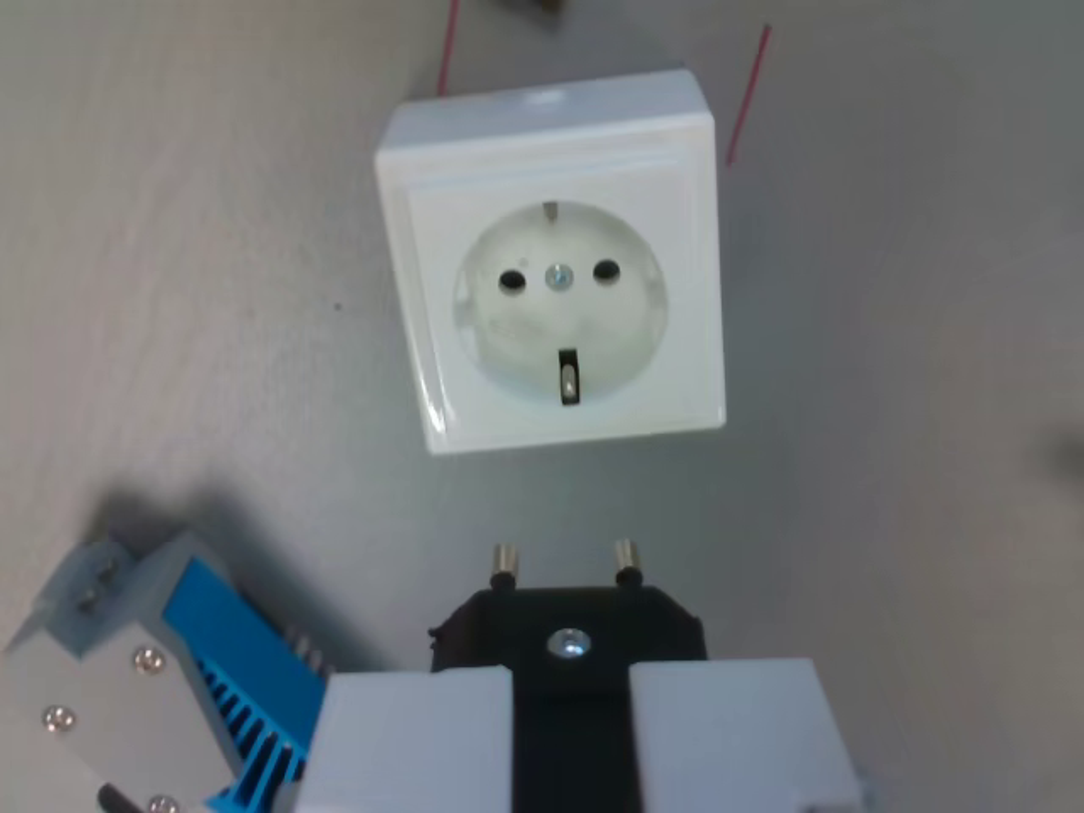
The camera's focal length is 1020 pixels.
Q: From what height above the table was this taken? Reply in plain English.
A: The camera is 22.5 centimetres above the table.
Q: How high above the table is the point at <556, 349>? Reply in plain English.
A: The point at <556, 349> is 3.6 centimetres above the table.
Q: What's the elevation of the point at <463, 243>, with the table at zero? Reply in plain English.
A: The point at <463, 243> is 4.9 centimetres above the table.
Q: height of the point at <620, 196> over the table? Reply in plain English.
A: Relative to the table, the height of the point at <620, 196> is 5.0 centimetres.
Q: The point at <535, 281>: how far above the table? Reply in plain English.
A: Measured up from the table, the point at <535, 281> is at 3.4 centimetres.
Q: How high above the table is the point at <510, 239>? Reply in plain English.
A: Relative to the table, the height of the point at <510, 239> is 4.1 centimetres.
